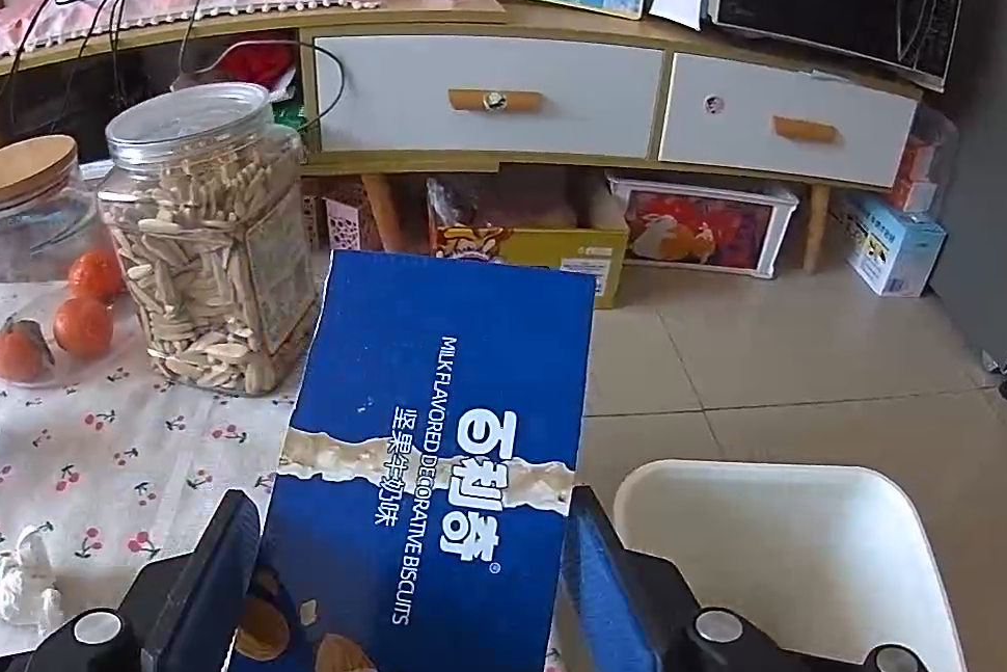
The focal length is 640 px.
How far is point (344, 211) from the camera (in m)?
1.015
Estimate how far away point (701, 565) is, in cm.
41.6
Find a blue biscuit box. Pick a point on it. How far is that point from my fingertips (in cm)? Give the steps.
Where the fingertips would meet: at (418, 522), depth: about 12.9 cm
Blue biscuit box: at (424, 529), depth: about 10.9 cm
Ahead = object depth - fingertip depth = 10.9 - 12.9 = -2.0 cm
Right of the fingertips: about 0.1 cm
Down from the fingertips: about -0.5 cm
Distance = sqrt(ahead^2 + right^2 + down^2) = sqrt((-2.0)^2 + 0.1^2 + (-0.5)^2) = 2.1 cm
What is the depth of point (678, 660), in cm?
6.9
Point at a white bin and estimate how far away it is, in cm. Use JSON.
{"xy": [787, 549], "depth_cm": 39.7}
